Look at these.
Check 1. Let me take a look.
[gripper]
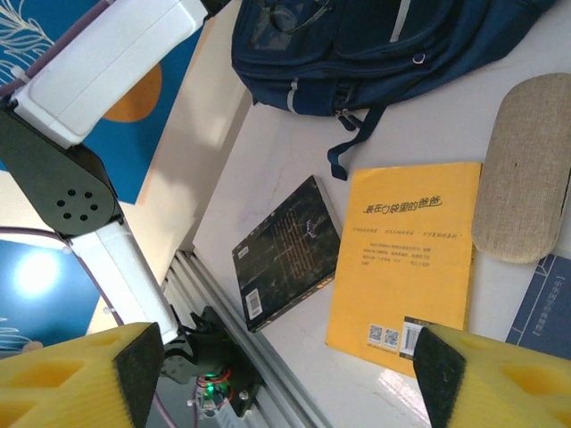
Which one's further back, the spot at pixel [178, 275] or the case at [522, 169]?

The spot at pixel [178, 275]

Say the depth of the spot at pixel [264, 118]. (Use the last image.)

66.6 cm

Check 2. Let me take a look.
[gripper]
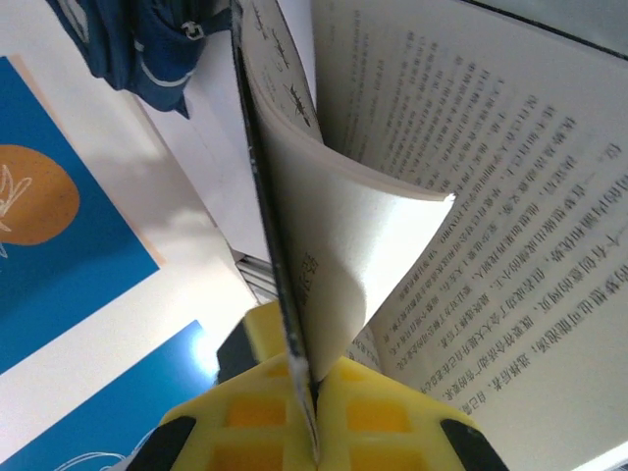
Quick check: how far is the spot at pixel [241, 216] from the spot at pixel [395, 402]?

51.4 cm

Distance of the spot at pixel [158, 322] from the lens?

72.8 cm

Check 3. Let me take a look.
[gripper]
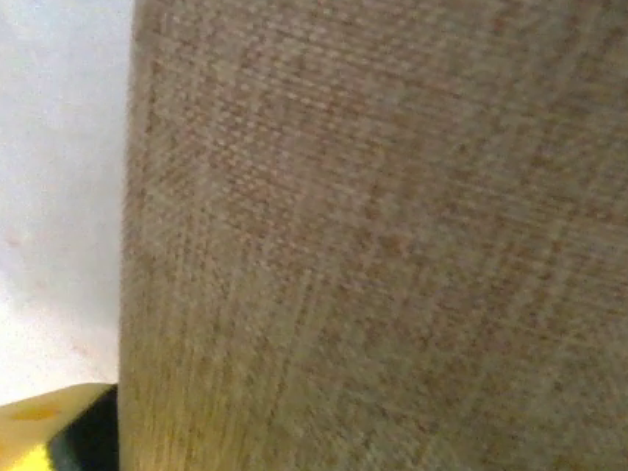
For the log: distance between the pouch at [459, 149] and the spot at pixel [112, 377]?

9.0 cm

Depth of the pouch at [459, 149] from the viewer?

5.0 cm

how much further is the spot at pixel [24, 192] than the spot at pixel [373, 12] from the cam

4.7 cm

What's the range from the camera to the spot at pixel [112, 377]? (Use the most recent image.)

11.4 cm

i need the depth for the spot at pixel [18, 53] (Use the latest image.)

8.3 cm

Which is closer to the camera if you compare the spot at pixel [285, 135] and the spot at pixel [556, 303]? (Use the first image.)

The spot at pixel [556, 303]

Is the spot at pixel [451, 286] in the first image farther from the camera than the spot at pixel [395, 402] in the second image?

Yep

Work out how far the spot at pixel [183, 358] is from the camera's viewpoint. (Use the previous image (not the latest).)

75.5 cm

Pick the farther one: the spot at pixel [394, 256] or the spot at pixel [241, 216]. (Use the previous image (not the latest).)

The spot at pixel [241, 216]

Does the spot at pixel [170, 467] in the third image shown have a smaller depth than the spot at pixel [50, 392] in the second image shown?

Yep

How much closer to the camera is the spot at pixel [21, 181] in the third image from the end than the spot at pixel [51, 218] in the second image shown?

34.9 cm

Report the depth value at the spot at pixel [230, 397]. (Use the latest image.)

6.7 cm

